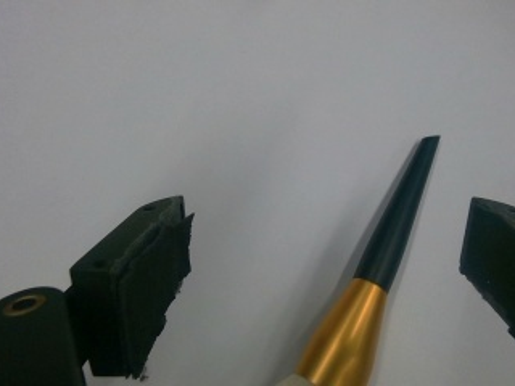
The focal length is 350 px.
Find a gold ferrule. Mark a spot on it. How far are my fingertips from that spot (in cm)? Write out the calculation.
Where the fingertips would meet: at (324, 216), depth ≈ 11.4 cm
Gold ferrule: at (338, 357), depth ≈ 13.2 cm
Forward = object depth - fingertip depth = 13.2 - 11.4 = 1.8 cm
Right of the fingertips ≈ 0.7 cm
Down from the fingertips ≈ 5.5 cm
Total distance = sqrt(forward^2 + right^2 + down^2) = sqrt(1.8^2 + 0.7^2 + 5.5^2) = 5.8 cm
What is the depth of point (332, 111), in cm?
21.3
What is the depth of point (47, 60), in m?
0.235
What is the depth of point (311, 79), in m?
0.223
